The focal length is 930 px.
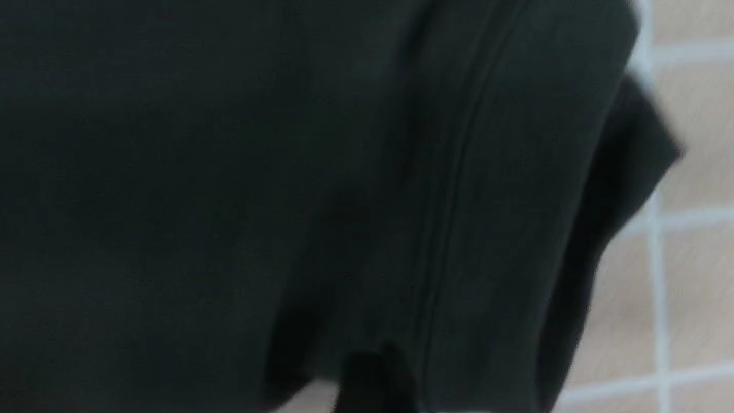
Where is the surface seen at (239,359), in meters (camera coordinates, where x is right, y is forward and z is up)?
(-0.025, 0.183, -0.030)

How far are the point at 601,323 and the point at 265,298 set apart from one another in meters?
0.08

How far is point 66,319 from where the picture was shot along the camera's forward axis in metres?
0.17

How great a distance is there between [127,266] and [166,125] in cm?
2.8

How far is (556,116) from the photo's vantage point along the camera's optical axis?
0.589 feet

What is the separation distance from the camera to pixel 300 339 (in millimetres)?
187

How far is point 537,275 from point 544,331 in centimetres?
1.5

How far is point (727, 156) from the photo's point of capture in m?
0.21

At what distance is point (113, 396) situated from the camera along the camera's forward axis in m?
0.18

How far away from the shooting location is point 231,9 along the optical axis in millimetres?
171

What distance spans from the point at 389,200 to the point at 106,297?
5.7cm

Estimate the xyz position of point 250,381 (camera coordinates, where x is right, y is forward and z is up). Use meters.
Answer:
(-0.023, 0.185, -0.035)

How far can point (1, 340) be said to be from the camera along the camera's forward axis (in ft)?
0.57

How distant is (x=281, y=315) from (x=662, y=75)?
94 mm

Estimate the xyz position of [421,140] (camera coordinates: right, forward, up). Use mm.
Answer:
(10, 180, 13)

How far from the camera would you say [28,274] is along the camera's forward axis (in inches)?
6.73

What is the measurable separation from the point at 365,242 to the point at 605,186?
0.05m

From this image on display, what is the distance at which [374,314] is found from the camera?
186 mm
